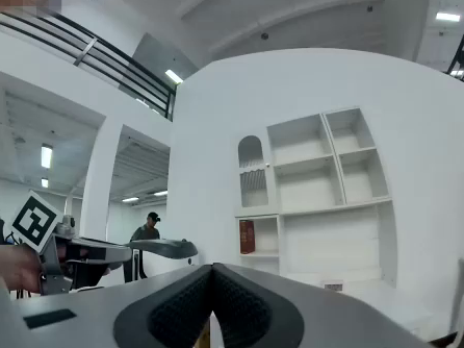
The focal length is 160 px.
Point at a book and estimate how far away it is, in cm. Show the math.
Location: (248, 235)
Endpoints: (246, 220), (248, 253)
Size in the image = sqrt((248 - 246)^2 + (253 - 220)^2) = 33 px
Actual size: about 22.3 cm
Depth = focal length * actual size / size in the image = 160 * 22.3 / 33 = 108.1 cm
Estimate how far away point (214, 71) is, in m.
2.096
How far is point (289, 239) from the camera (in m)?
1.090
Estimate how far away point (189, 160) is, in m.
1.904
